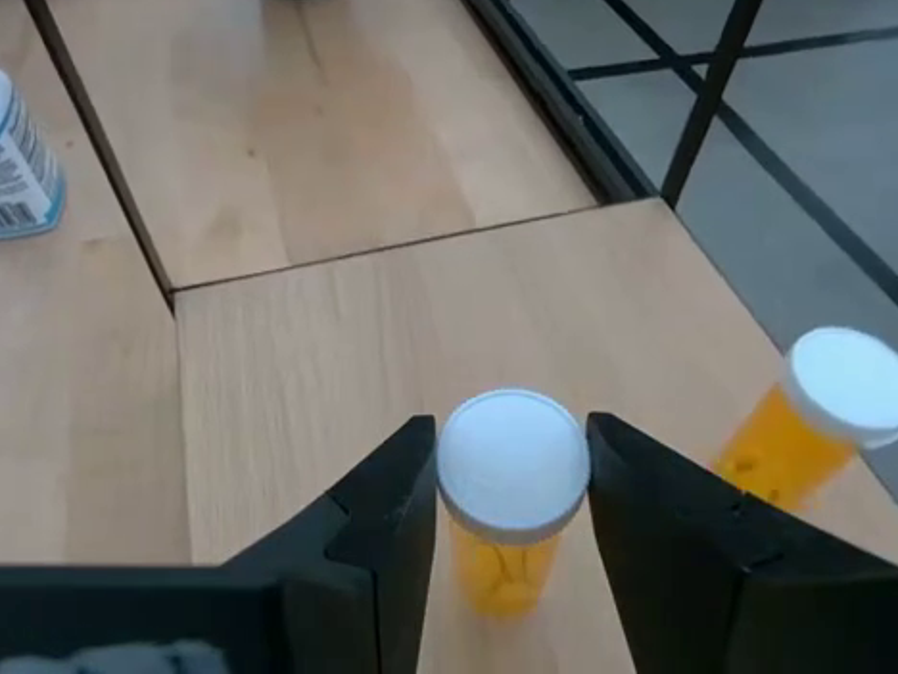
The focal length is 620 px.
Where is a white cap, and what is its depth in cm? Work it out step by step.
Location: (511, 446)
Edges: (513, 390), (513, 544)
Apparent span = 544 - 390 = 154 px
Actual span ~ 2.6 cm
Depth = focal length * actual span / apparent span = 620 * 2.6 / 154 = 10.5 cm
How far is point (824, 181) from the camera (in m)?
1.66
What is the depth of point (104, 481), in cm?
22.5
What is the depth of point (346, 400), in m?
0.20
